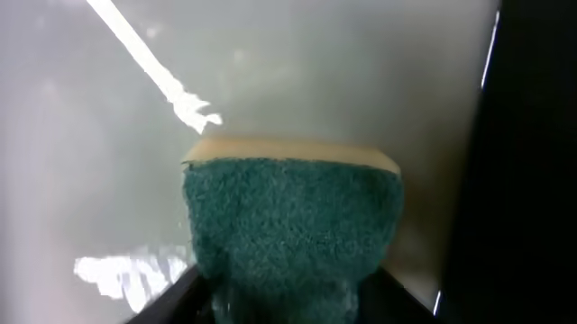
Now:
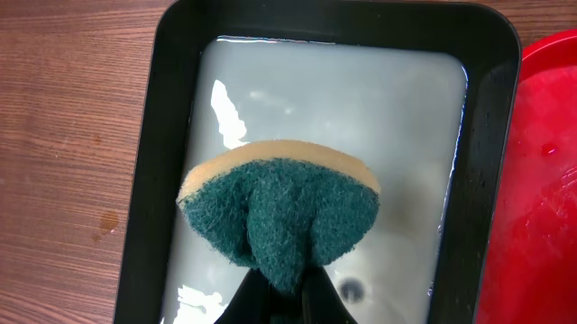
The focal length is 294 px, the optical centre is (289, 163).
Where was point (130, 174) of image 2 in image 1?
out of view
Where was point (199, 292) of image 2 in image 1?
out of view
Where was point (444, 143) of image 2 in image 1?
[453, 80]
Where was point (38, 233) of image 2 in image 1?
out of view
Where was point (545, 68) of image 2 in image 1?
out of view
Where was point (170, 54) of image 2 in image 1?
out of view
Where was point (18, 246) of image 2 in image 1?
out of view
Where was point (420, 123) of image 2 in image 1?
[411, 43]
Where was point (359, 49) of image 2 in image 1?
out of view
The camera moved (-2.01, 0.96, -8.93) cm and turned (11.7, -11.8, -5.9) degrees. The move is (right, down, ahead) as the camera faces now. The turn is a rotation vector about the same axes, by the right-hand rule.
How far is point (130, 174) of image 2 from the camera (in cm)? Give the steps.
In image 1: out of view, so can't triangulate
Depth by eye ≈ 22.1 cm
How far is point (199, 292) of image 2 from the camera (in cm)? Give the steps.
In image 1: out of view, so can't triangulate
Depth by eye ≈ 20.3 cm
